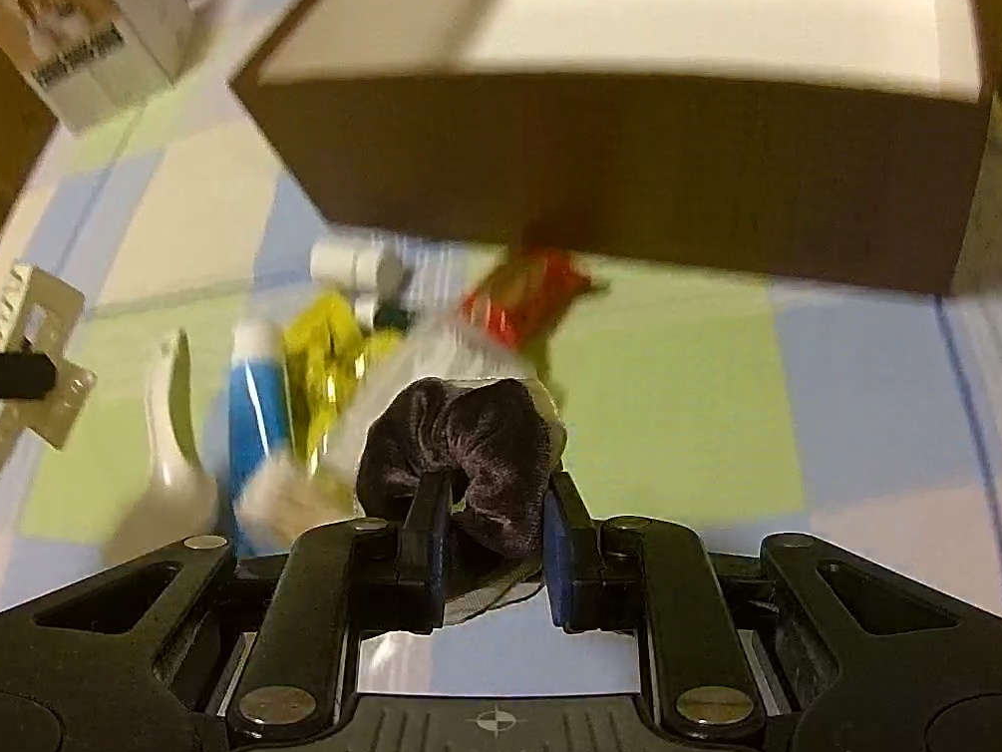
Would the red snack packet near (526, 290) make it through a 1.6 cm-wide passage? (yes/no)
no

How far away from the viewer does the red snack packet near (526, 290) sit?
It's about 0.334 m away.

